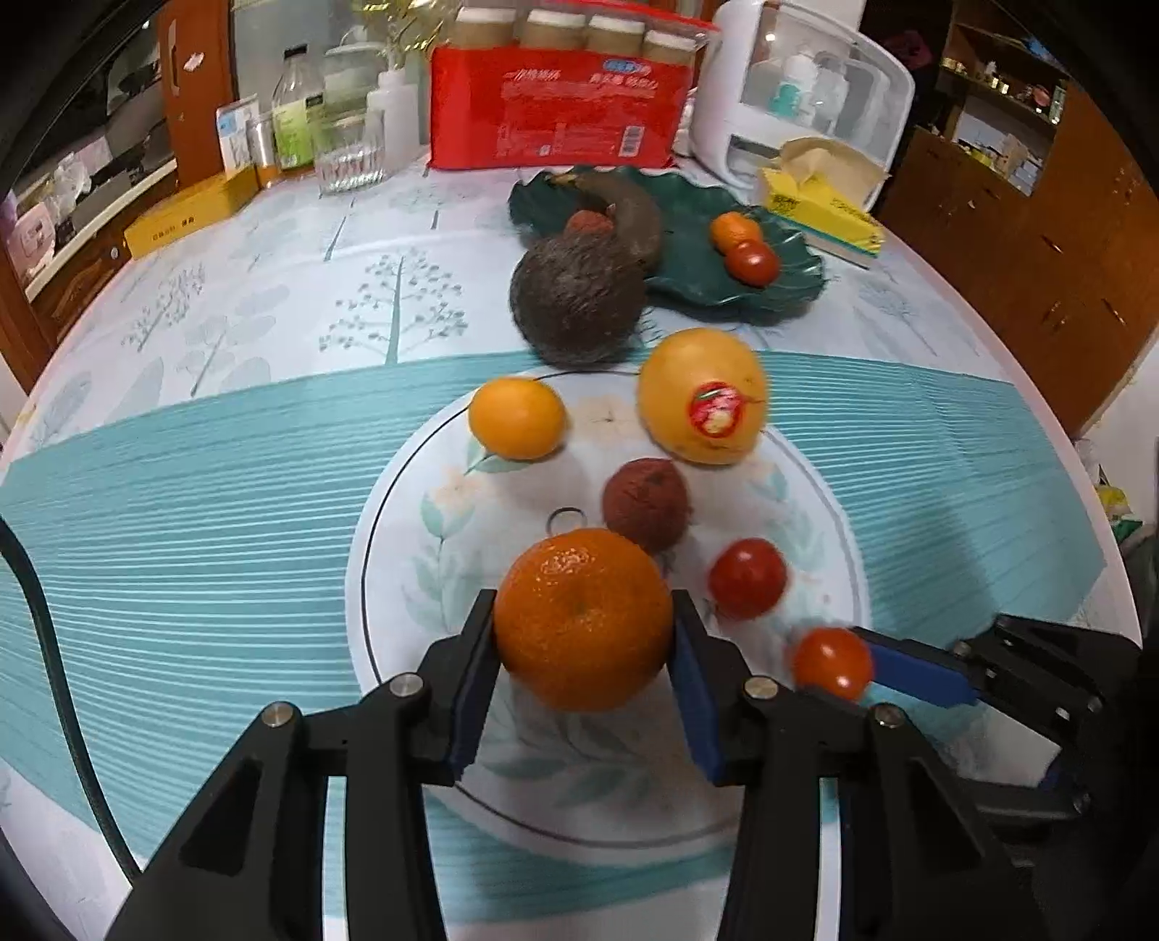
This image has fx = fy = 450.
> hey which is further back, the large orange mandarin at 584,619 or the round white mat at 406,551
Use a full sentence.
Out of the large orange mandarin at 584,619 and the round white mat at 406,551, the one further from the camera is the round white mat.
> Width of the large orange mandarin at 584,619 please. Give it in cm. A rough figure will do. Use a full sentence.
Side to side, the width of the large orange mandarin at 584,619 is about 4 centimeters.
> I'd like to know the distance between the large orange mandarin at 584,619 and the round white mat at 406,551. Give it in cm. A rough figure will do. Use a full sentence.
The large orange mandarin at 584,619 and the round white mat at 406,551 are 8 centimeters apart.
